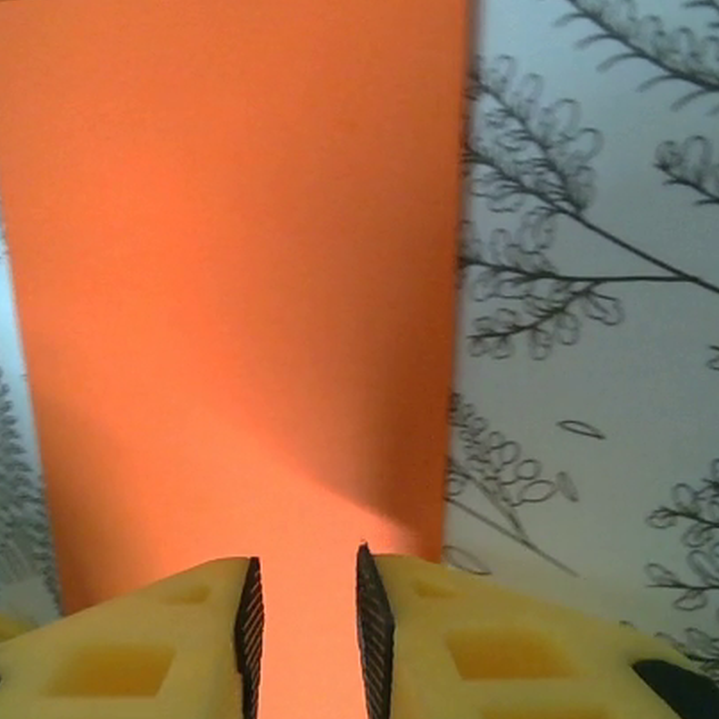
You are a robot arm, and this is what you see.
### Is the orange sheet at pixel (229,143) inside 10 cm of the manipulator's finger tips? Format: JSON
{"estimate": true}

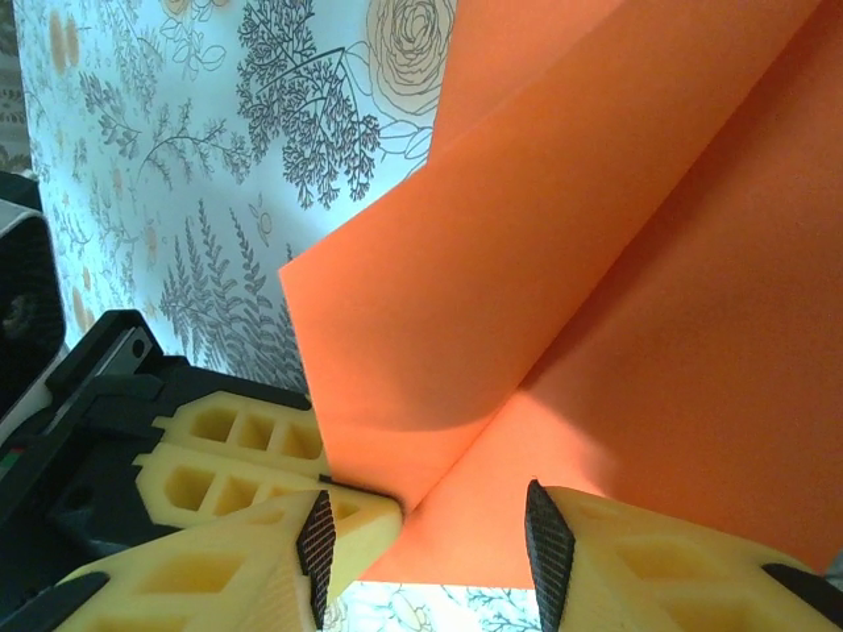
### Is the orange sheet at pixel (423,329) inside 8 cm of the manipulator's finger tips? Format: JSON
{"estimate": true}

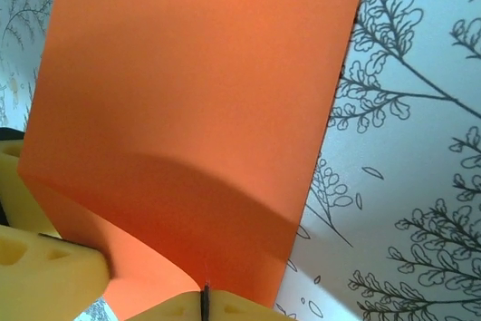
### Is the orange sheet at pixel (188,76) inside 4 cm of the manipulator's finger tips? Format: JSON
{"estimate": false}

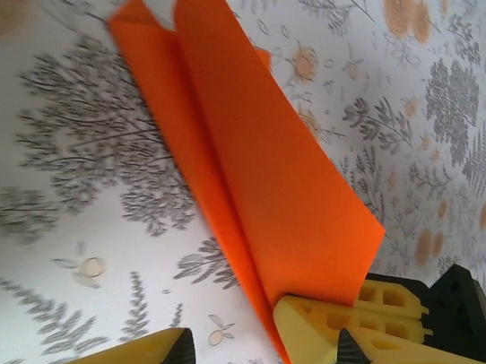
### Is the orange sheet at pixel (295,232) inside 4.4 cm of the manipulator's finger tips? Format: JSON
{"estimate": false}

